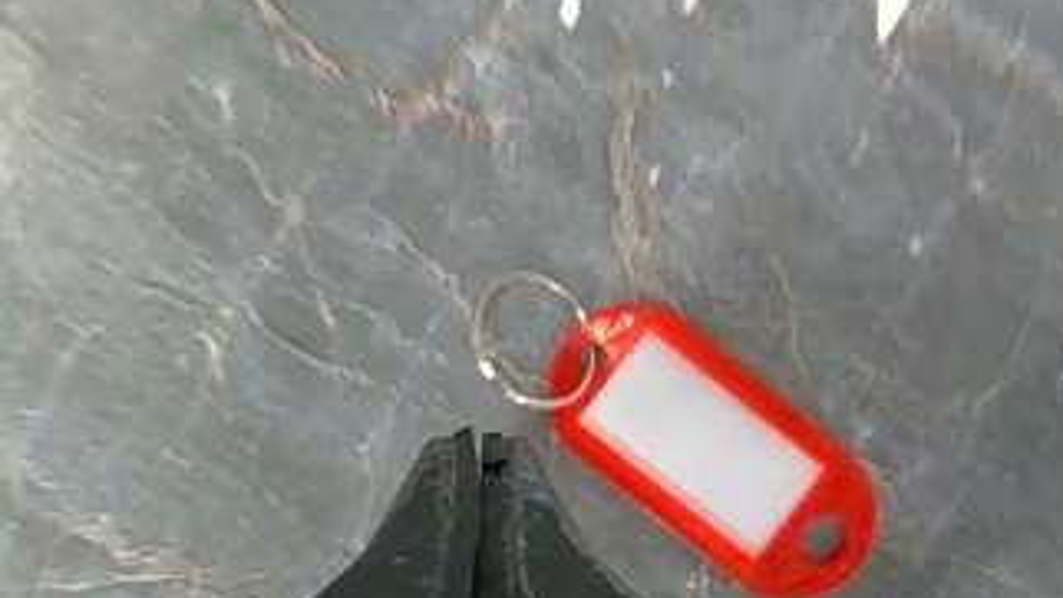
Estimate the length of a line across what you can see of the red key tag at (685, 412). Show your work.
Physical span ≈ 2.1 cm
Edge pixels: (624, 490), (729, 358)
Span in the image = √((729 - 624)² + (490 - 358)²) = 169 px
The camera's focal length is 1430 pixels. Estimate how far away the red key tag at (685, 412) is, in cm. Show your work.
Distance from the camera = focal length · physical span / span in the image = 1430 · 2.1 / 169 = 17.8 cm
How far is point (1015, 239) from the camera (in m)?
0.188
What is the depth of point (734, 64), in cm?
18.3
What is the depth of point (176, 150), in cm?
17.5
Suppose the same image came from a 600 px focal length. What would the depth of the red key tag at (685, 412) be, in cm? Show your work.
Distance from the camera = focal length · physical span / span in the image = 600 · 2.1 / 169 = 7.5 cm
